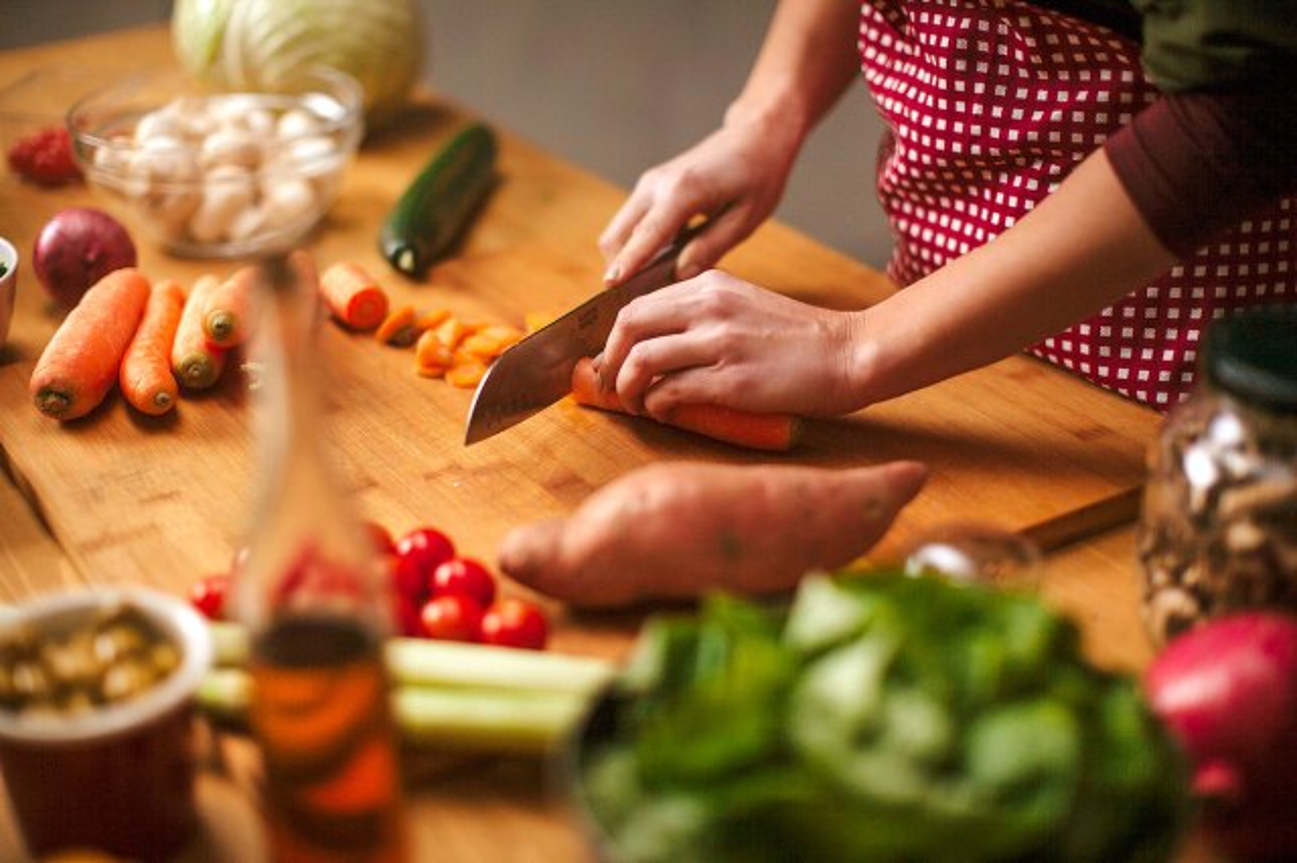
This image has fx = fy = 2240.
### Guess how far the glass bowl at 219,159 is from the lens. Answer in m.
1.418 m from the camera.

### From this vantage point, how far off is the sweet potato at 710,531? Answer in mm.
1065 mm from the camera.

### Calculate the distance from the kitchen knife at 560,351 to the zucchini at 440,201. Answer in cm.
29.3 cm

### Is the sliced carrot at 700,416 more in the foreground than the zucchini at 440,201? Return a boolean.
true

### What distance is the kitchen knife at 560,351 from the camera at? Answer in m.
Depth: 1.257 m.

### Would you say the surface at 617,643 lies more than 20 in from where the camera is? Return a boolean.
true

